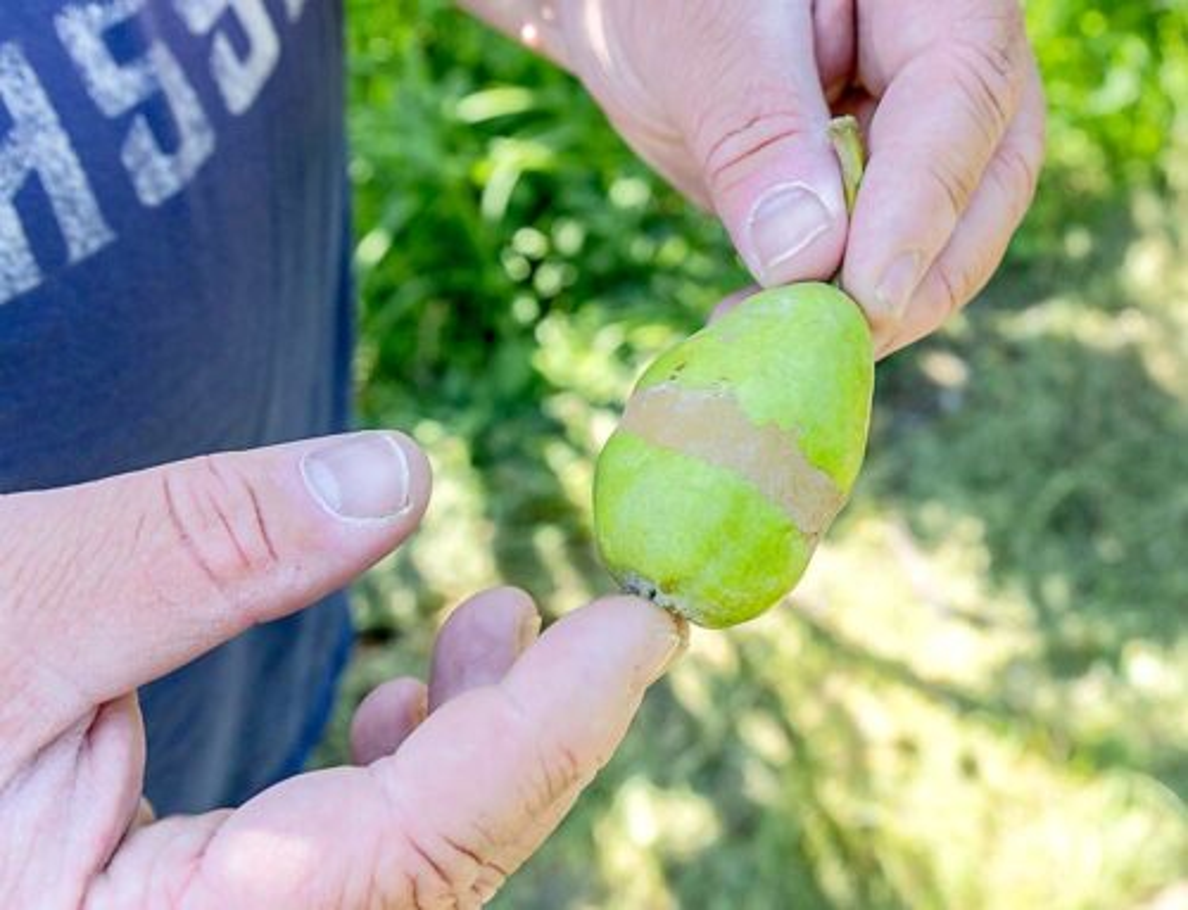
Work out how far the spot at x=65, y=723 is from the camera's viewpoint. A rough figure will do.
34 cm

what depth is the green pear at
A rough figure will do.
37 cm

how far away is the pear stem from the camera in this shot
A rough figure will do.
41 cm

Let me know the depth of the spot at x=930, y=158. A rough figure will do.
41 cm

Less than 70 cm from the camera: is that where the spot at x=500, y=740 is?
yes

